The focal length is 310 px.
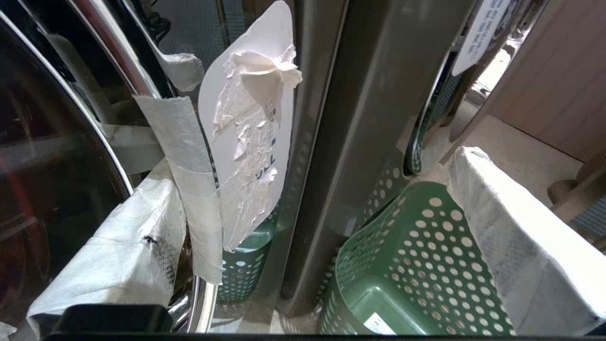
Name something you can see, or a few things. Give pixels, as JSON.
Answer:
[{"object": "laundry basket", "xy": [416, 265]}]

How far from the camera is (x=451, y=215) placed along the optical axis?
0.47m
